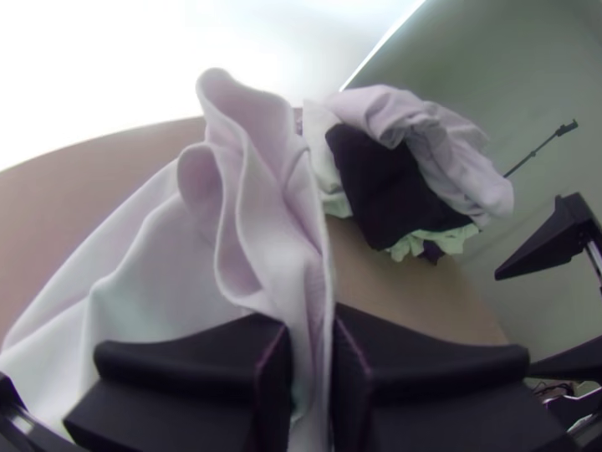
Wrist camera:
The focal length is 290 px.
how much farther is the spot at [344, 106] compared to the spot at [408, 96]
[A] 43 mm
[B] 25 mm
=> A
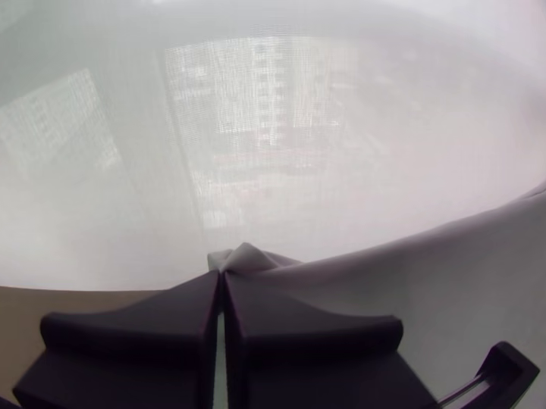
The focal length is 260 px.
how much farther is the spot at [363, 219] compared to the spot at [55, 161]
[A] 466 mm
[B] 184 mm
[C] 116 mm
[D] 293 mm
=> B
